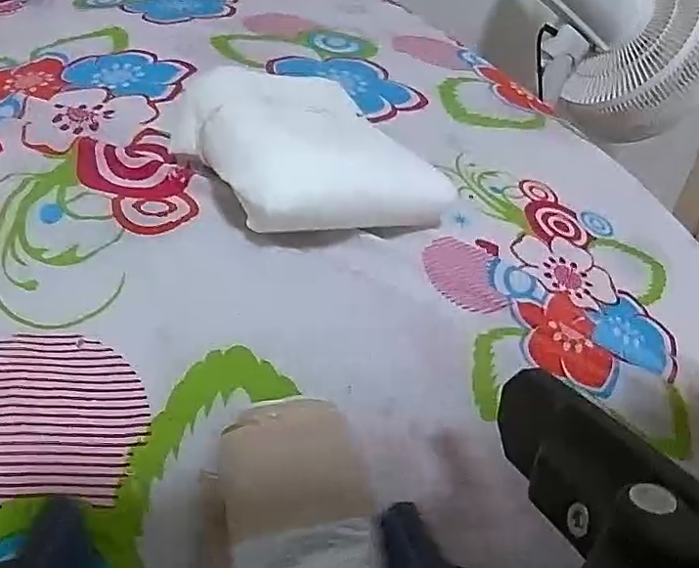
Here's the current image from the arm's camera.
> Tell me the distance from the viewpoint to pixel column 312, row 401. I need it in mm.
139 mm
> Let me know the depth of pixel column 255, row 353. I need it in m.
0.157 m
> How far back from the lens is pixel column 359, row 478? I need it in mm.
121 mm
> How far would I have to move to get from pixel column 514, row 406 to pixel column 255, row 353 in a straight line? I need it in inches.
2.9 in
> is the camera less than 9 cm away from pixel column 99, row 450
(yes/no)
No
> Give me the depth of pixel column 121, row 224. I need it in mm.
190 mm
